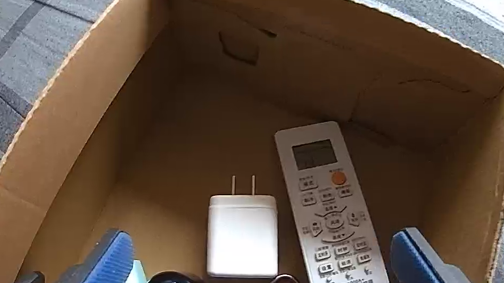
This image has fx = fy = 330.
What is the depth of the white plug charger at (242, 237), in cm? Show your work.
Real size ≈ 5.0 cm
Endpoints: (242, 194), (242, 278)
Apparent size = 278 − 194 = 84 px
Depth = focal length × real size ÷ apparent size = 330 × 5.0 ÷ 84 = 19.6 cm
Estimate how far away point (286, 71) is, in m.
0.214
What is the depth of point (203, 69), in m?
0.245
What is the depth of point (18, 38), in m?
0.290
